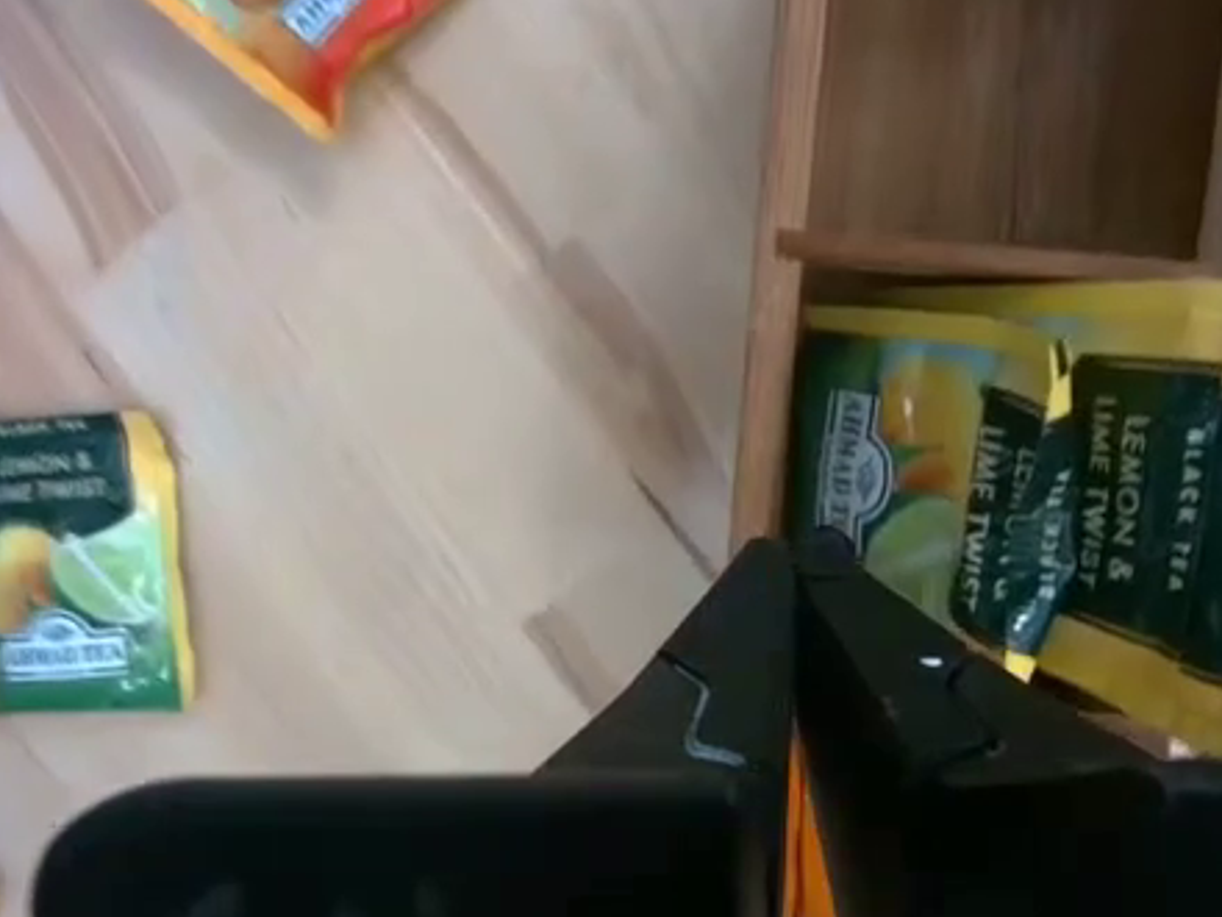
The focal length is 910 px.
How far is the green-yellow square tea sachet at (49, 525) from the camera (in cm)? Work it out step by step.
Physical size: about 7.3 cm
Endpoints: (39, 421), (69, 709)
Apparent size = sqrt((69 - 39)^2 + (709 - 421)^2) = 290 px
Distance from the camera = focal length * physical size / apparent size = 910 * 7.3 / 290 = 22.9 cm
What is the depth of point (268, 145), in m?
0.208
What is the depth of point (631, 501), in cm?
21.0
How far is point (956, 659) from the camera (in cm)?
7.4
